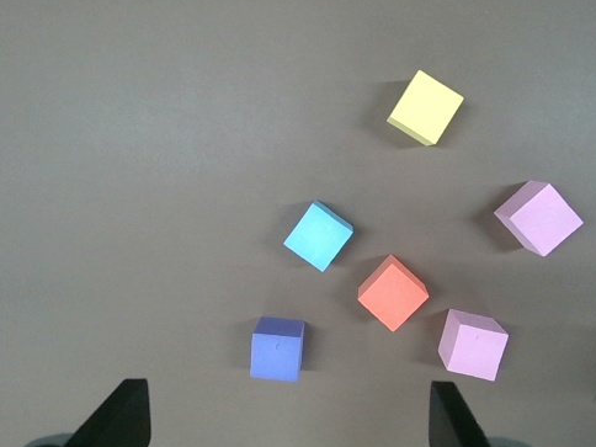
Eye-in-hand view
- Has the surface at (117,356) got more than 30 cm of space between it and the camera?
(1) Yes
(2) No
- 1
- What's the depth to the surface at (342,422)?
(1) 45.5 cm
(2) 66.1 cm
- 2
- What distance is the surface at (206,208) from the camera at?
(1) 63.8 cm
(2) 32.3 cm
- 1
